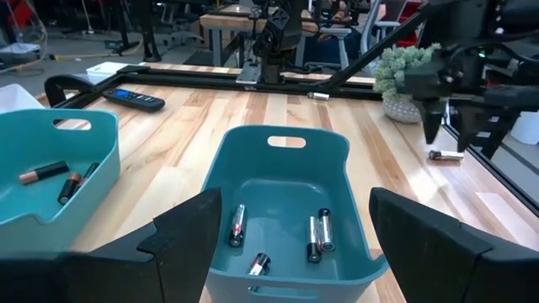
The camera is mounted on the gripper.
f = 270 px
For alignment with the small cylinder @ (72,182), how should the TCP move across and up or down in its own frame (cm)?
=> 25.2 centimetres left / 8.7 centimetres down
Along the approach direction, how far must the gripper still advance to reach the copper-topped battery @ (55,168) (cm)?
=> 22.3 centimetres
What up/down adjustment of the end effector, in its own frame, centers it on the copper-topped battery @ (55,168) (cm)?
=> 8.1 centimetres down
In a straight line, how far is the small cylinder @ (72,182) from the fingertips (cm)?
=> 33.1 centimetres
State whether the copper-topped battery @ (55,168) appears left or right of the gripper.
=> left
